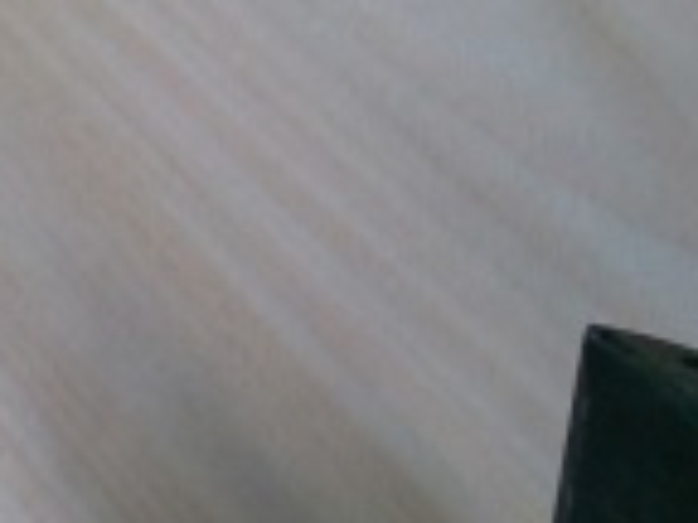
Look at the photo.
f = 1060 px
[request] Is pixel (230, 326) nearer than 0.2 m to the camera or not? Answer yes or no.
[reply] yes
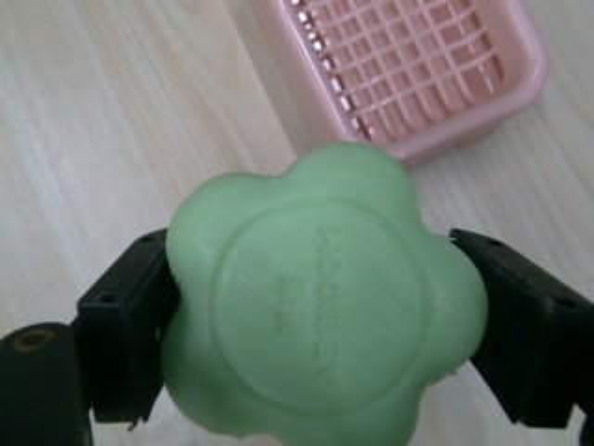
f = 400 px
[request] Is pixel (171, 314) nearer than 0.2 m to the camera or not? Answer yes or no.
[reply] yes
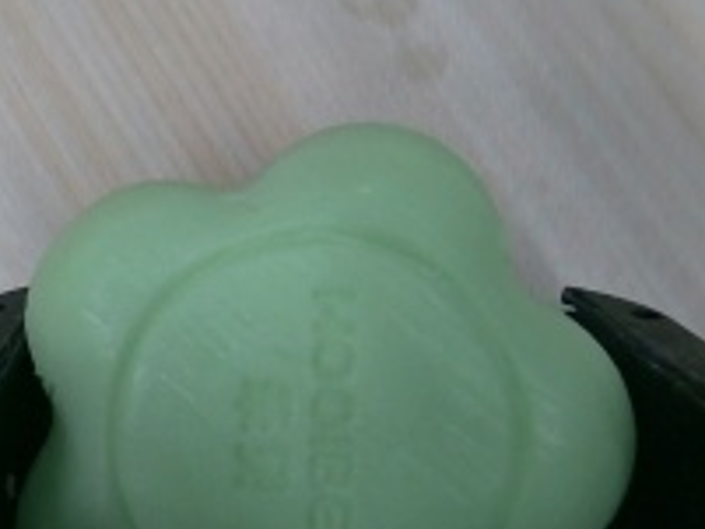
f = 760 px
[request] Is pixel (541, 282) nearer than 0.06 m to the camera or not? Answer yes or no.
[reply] no
